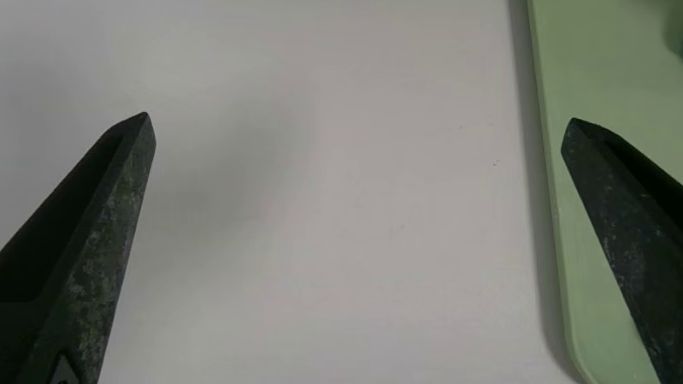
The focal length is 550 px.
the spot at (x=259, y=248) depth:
27.2cm
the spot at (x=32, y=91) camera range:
27.9cm
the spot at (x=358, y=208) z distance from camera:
27.7cm
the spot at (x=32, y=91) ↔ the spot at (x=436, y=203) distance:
21.8cm
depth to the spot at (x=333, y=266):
27.2cm
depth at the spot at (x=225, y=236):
27.2cm
